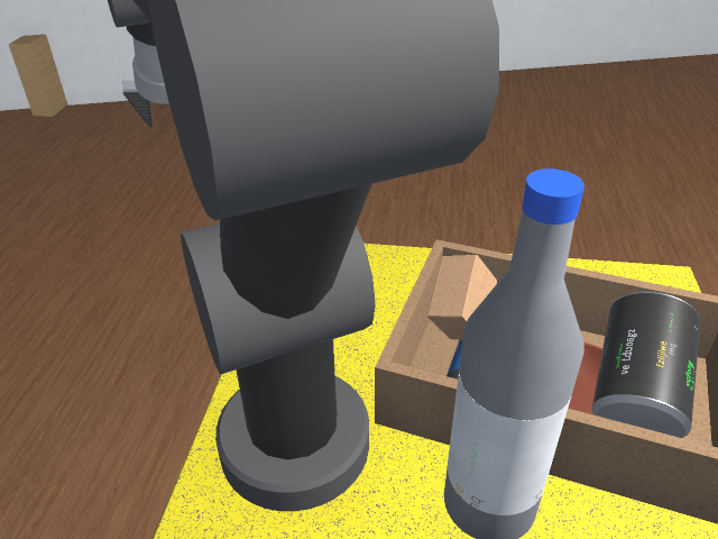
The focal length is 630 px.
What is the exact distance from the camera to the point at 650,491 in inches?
20.15

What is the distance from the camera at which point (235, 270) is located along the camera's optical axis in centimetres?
37.1

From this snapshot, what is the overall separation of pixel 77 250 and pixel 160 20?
2039mm

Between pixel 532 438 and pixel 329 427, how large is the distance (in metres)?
0.176

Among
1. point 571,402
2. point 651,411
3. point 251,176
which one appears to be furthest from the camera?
point 571,402

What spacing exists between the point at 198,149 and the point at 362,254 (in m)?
0.200

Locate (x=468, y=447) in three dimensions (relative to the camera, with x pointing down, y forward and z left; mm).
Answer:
(125, 446, -77)

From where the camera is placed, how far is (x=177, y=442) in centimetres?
148.5

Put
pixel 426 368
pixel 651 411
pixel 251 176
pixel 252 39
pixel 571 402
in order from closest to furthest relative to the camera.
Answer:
pixel 252 39 → pixel 251 176 → pixel 651 411 → pixel 571 402 → pixel 426 368

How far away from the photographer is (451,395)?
1.737 ft

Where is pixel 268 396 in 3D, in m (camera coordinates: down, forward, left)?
(0.095, 0.473, 0.067)

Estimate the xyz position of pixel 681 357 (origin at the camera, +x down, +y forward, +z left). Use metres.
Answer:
(0.071, 0.509, -0.259)

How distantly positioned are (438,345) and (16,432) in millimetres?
1275

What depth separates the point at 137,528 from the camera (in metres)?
1.318

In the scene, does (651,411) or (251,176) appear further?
(651,411)

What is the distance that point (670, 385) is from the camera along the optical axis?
0.493 m

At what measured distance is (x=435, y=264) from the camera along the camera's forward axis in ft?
2.157

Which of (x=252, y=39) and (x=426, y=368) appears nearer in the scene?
(x=252, y=39)

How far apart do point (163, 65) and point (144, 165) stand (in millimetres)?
2425

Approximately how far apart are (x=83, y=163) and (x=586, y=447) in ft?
8.182

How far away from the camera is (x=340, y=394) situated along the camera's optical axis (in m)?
0.571

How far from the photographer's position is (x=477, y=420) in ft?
1.388
